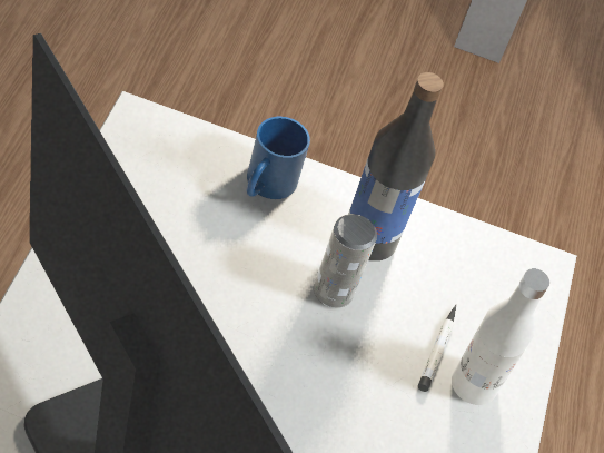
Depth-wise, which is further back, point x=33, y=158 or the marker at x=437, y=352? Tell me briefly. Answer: The marker at x=437, y=352.
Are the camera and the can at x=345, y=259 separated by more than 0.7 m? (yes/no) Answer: yes
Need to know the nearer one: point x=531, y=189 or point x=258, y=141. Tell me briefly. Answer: Point x=258, y=141 is closest.
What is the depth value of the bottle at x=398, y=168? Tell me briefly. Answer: 1.44 m from the camera.
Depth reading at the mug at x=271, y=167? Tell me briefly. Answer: Roughly 1.57 m.
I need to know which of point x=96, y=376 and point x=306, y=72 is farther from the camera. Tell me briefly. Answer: Point x=306, y=72, by depth.
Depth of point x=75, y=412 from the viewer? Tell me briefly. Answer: The depth is 1.37 m.
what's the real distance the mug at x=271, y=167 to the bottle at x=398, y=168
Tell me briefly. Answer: Roughly 0.20 m.
